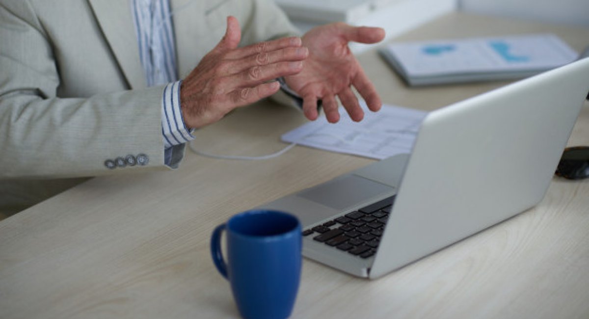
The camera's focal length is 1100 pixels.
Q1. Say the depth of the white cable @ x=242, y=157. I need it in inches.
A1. 58.1in.

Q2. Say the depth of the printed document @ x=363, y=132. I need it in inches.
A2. 61.3in.

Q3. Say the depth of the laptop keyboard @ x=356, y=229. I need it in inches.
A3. 48.9in.

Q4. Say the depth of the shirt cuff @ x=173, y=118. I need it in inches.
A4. 54.4in.

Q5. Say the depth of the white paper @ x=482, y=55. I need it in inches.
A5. 73.6in.

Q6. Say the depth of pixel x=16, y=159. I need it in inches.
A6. 55.8in.

